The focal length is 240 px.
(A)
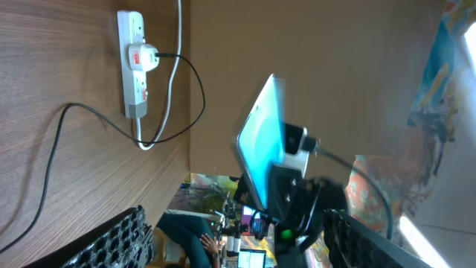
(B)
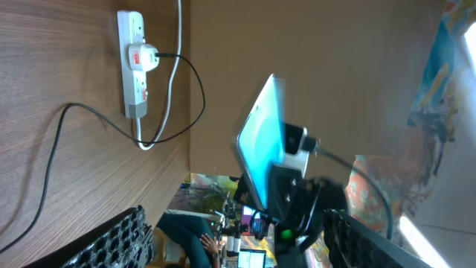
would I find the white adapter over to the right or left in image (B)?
left
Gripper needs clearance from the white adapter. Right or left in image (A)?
right
